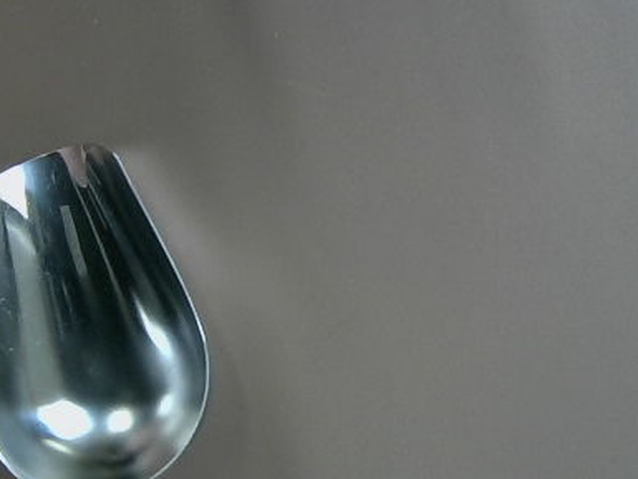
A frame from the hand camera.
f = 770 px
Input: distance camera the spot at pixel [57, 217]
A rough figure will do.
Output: Around 14 inches.
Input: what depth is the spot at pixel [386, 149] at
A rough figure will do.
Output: The depth is 14 inches.
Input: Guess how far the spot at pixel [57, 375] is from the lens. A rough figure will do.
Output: Roughly 13 inches from the viewpoint.
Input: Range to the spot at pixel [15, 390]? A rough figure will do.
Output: It's 13 inches away.
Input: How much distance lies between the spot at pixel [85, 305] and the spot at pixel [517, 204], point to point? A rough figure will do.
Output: Just about 8 inches.
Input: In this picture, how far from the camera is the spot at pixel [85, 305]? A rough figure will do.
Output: 13 inches from the camera.
